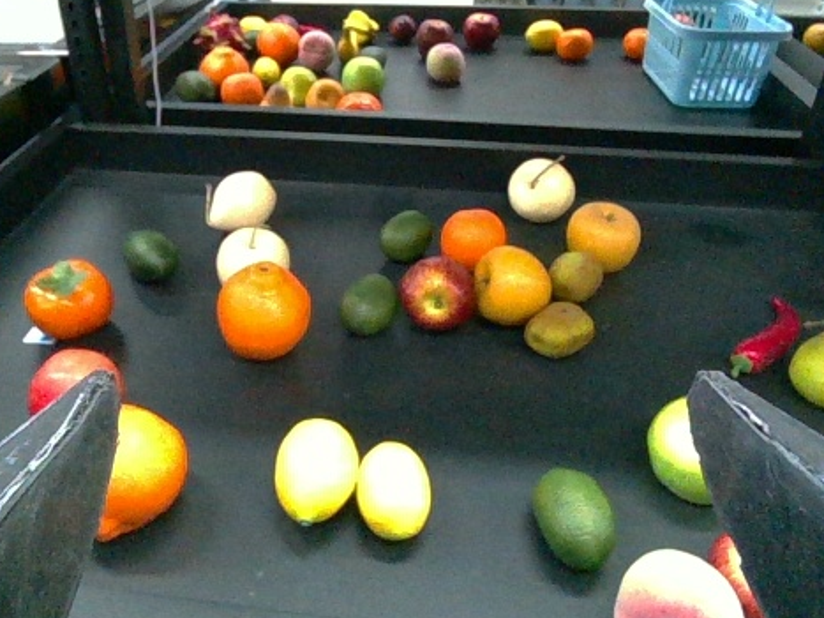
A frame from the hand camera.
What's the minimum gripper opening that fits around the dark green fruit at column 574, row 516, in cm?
5.5 cm
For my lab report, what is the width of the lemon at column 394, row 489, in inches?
2.4 in
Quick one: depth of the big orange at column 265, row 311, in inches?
27.4 in
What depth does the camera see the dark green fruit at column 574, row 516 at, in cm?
51.4 cm
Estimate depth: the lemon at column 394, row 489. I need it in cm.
54.4 cm
